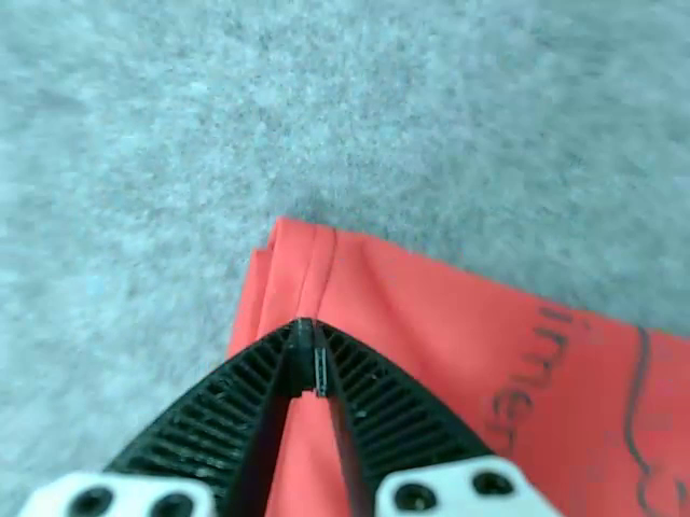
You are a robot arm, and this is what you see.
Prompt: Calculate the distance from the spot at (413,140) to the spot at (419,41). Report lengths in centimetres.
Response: 3

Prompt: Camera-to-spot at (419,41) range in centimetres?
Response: 16

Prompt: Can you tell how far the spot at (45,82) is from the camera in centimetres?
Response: 16

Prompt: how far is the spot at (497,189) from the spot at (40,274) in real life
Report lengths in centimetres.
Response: 16

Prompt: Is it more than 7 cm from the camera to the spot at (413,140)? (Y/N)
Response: Y

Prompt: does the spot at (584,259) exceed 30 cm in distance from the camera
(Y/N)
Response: N

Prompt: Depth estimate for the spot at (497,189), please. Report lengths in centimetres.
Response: 16

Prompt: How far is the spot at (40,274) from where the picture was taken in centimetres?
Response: 17

